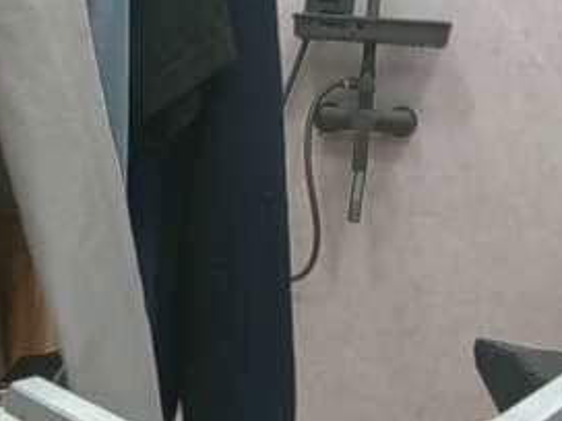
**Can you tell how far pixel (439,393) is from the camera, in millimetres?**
About 1631 mm

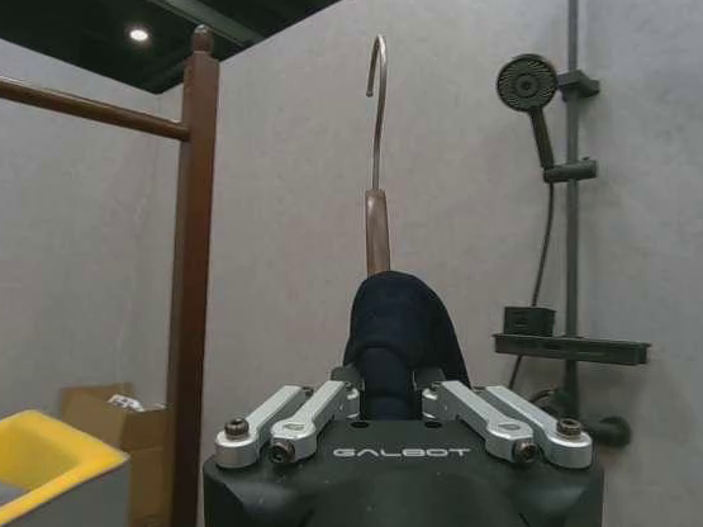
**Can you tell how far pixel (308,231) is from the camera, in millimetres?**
About 1626 mm

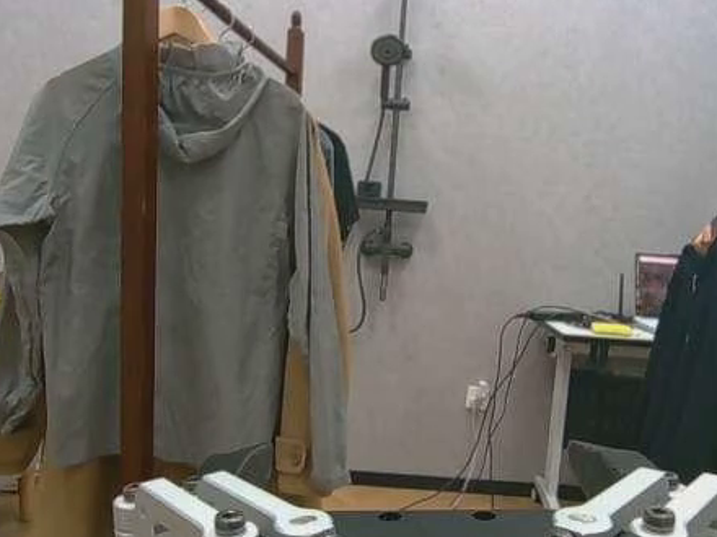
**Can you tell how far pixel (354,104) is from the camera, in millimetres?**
About 2419 mm

